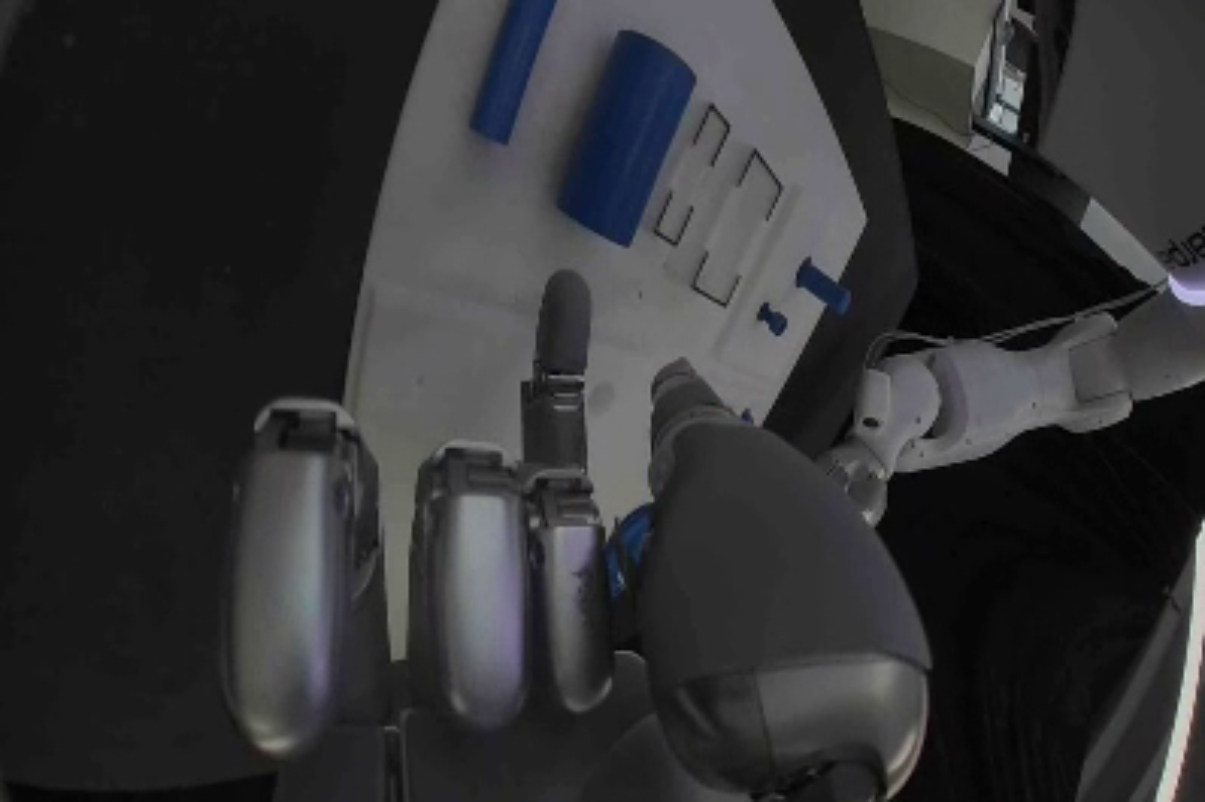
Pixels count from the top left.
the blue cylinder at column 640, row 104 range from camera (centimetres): 12.5
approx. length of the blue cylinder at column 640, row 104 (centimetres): 5.8
